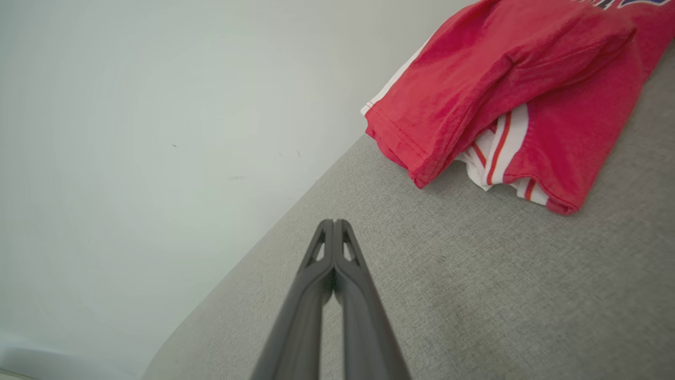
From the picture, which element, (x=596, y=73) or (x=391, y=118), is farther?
(x=391, y=118)

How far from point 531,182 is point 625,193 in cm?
4.1

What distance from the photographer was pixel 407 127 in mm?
210

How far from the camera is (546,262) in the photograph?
0.132 metres

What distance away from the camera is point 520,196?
0.511 feet

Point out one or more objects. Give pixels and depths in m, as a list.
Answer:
- garment (501, 89): 0.152 m

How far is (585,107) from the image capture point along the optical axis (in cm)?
14.1

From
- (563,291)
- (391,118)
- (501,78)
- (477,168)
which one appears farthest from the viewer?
(391,118)

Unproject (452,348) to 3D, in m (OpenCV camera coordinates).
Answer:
(0.064, 0.086, 0.139)

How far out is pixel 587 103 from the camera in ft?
0.463

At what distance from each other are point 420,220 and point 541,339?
10.4 centimetres

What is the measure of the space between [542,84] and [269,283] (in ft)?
1.067

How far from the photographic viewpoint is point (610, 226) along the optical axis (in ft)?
0.394

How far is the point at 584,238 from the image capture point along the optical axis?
125 mm

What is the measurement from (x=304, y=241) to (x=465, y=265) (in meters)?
0.203

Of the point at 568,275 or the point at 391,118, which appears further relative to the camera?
the point at 391,118

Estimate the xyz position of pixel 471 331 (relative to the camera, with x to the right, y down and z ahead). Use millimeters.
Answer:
(73, 76, 138)

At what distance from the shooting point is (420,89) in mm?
215
